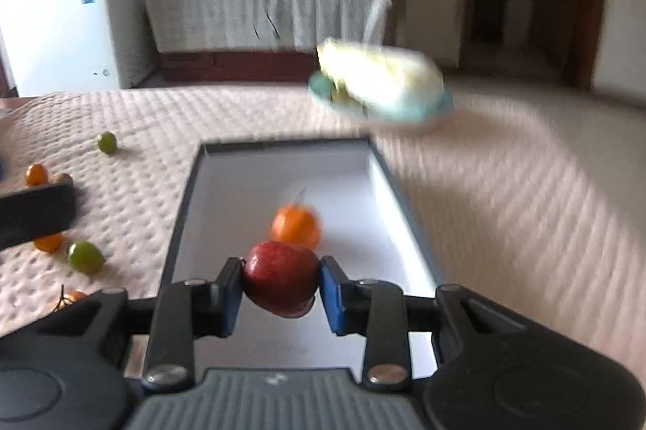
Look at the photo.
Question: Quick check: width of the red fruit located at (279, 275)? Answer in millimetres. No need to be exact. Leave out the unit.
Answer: 27

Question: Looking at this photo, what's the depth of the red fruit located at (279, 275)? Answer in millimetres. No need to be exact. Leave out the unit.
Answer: 124

